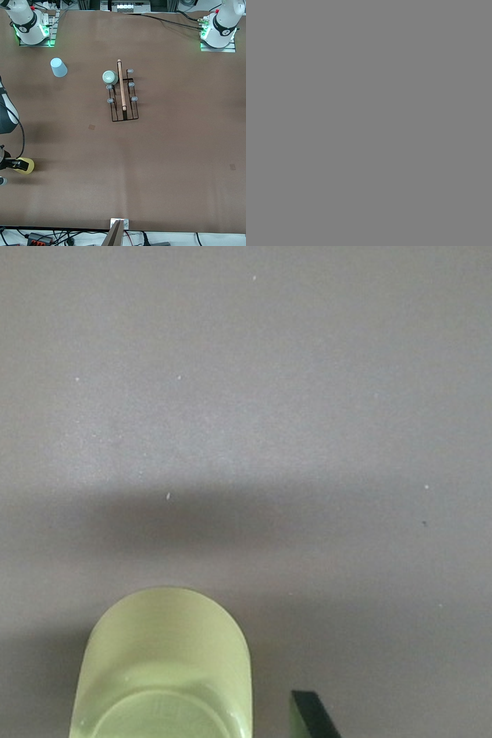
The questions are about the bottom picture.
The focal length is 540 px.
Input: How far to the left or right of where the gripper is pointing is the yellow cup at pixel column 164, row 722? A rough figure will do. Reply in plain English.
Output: 9 millimetres to the right, approximately.
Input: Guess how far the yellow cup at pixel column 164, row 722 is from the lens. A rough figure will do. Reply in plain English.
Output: 160 millimetres.
